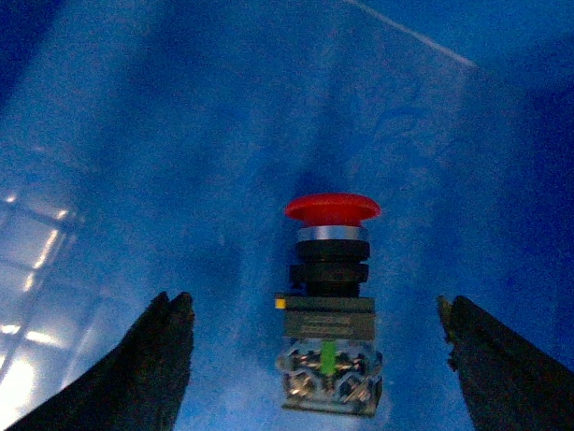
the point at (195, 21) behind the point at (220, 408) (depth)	35 mm
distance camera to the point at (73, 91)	172 mm
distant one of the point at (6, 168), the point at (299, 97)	the point at (299, 97)
